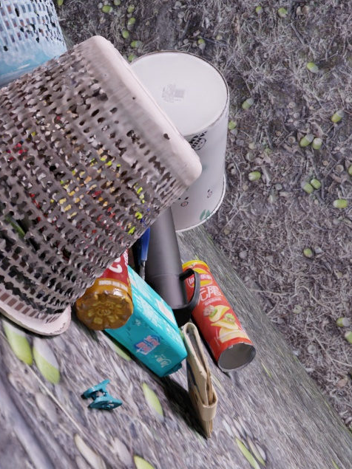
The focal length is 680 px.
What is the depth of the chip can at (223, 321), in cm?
120.4
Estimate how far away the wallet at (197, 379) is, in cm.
78.7
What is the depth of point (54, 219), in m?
0.75
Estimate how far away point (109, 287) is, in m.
0.70
